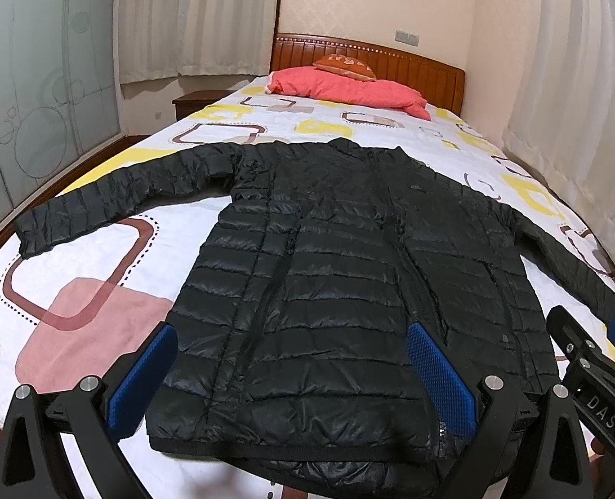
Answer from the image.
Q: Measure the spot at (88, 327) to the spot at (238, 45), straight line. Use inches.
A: 78 inches
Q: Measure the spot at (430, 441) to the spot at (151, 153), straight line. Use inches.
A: 29 inches
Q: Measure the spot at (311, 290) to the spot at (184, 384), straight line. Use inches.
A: 6 inches
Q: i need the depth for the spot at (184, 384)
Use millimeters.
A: 184 millimeters
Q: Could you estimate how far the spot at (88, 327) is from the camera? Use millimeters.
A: 216 millimeters
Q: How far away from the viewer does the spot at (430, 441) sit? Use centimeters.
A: 16 centimeters
